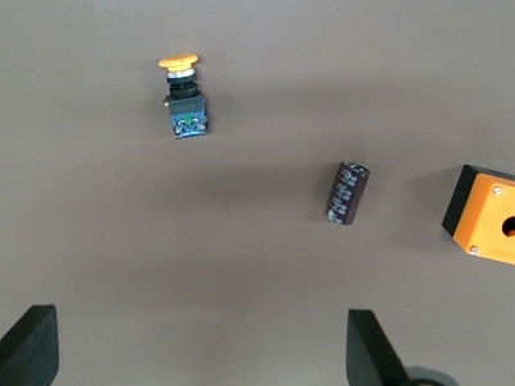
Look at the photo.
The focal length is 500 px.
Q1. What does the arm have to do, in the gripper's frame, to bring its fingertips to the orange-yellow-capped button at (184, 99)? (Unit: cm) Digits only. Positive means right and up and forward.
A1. -4.0, 6.3, 33.6

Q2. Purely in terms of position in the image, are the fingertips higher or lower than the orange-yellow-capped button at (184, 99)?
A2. lower

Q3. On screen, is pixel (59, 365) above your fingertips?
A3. no

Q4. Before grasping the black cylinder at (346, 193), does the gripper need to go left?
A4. no

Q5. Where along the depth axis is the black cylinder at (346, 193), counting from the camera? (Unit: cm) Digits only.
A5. 51.5

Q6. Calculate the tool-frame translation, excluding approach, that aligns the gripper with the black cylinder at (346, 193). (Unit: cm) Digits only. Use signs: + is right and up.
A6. 12.6, -3.5

